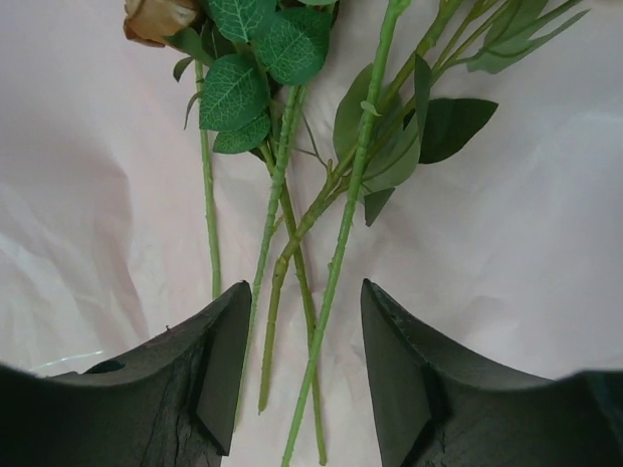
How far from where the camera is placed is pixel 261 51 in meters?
0.19

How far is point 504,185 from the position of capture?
17.8cm

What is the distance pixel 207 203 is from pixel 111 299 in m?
0.12

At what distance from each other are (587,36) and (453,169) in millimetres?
71

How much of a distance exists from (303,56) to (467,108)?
0.08 meters

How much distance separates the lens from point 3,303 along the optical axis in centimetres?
27.6

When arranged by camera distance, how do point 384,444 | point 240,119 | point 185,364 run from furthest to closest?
1. point 240,119
2. point 384,444
3. point 185,364

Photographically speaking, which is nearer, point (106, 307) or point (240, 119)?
point (240, 119)

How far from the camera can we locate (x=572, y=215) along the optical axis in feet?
0.55

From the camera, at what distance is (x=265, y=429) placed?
29.6cm

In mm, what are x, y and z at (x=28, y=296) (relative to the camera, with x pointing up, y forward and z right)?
(-46, 282, -203)

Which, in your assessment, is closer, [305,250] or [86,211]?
[305,250]

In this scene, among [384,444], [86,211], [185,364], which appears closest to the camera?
[185,364]

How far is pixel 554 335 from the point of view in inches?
6.95

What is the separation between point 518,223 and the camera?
179 mm

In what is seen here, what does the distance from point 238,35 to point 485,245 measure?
0.503ft

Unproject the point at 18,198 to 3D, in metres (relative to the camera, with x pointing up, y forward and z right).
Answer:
(0.024, 0.272, -0.203)

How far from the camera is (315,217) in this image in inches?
8.35

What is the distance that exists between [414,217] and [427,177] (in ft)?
0.07

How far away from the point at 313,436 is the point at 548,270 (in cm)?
19.2

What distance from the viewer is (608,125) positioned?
0.508 ft

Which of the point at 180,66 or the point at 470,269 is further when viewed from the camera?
the point at 180,66

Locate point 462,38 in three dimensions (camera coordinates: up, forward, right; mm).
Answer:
(85, 170, 66)
